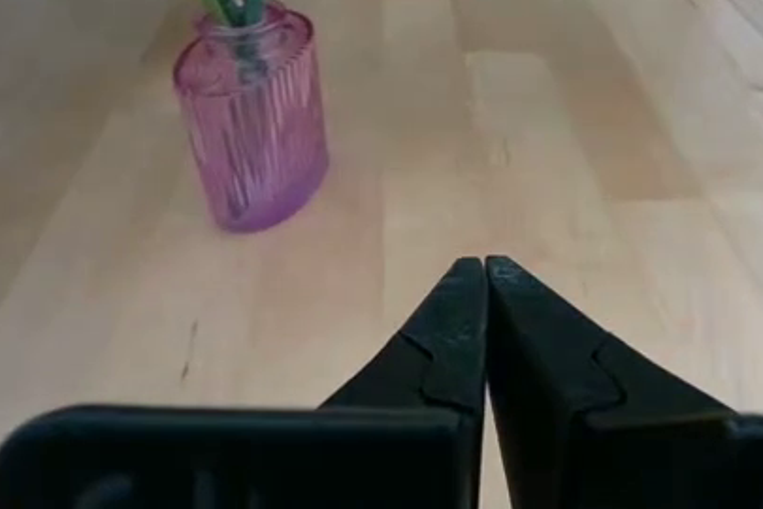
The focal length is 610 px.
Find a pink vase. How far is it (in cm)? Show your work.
Location: (247, 89)
Edges: (237, 29), (280, 218)
Apparent span = √((280 − 237)² + (218 − 29)²) = 194 px
Physical span ≈ 7.8 cm
Depth = focal length × physical span / apparent span = 610 × 7.8 / 194 = 24.5 cm
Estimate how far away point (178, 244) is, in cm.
24.7
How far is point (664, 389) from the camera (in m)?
0.061
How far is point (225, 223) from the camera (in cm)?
25.1
